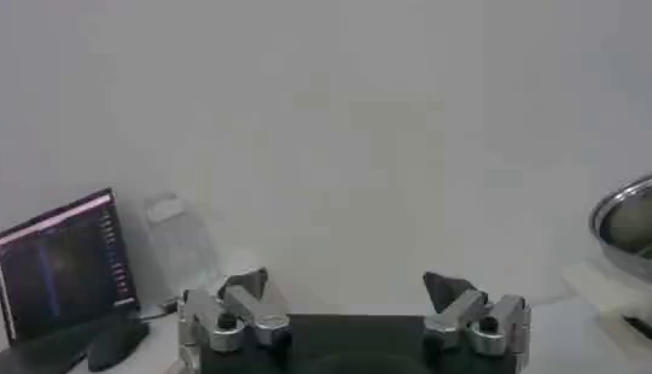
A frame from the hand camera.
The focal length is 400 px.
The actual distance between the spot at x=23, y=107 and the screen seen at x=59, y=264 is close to 353 millimeters.
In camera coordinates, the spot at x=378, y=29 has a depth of 667 millimeters.
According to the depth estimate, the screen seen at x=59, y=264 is 856 millimeters from the camera.
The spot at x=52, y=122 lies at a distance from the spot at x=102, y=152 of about 136 millimeters.
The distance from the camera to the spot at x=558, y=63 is 607 millimeters.
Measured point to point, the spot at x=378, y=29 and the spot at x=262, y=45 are 212 millimeters apart.
